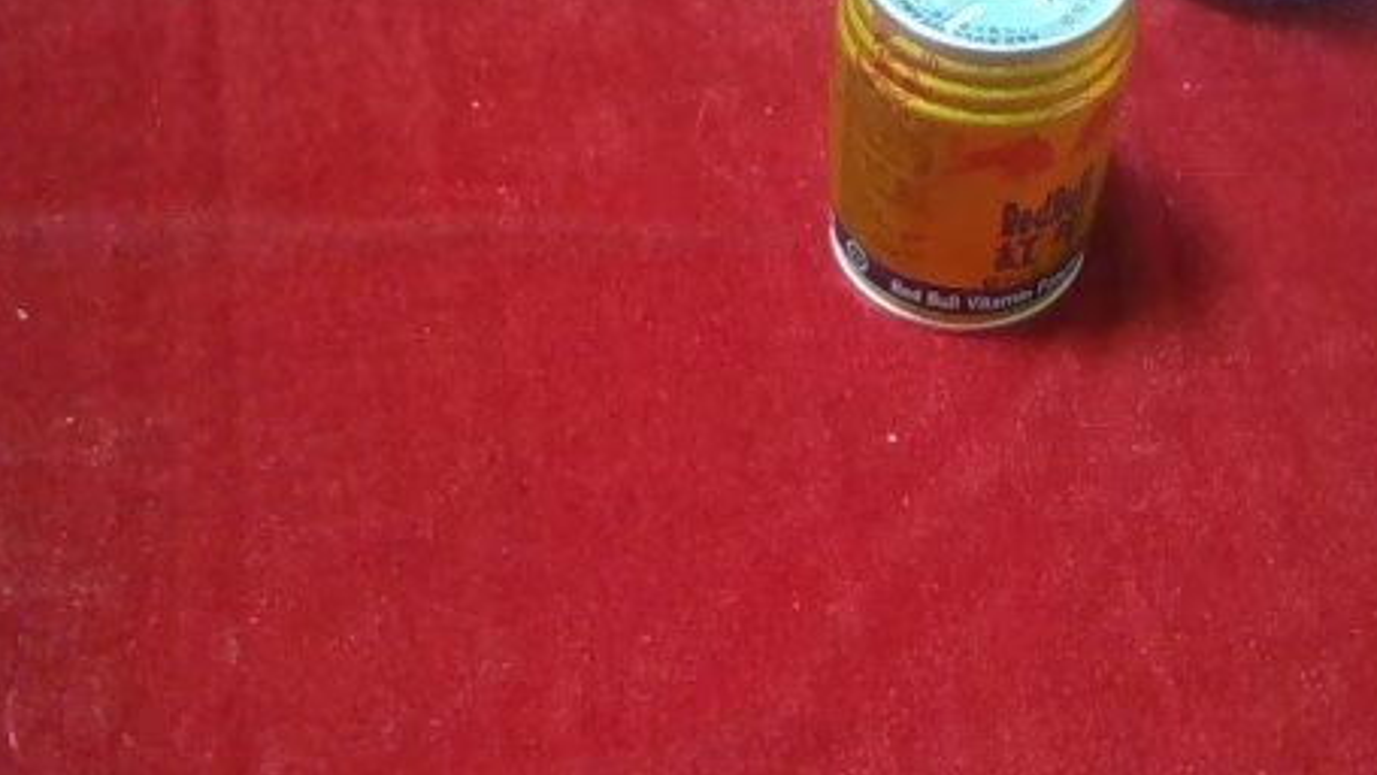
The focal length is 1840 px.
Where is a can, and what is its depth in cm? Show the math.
Position in the image: (985, 19)
Edges: (837, 62), (1119, 120)
Span in the image = sqrt((1119 - 837)^2 + (120 - 62)^2) = 288 px
Physical span: about 6.3 cm
Depth = focal length * physical span / span in the image = 1840 * 6.3 / 288 = 40.2 cm
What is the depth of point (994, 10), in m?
0.385
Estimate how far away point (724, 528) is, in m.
0.415
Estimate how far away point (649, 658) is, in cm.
39.7
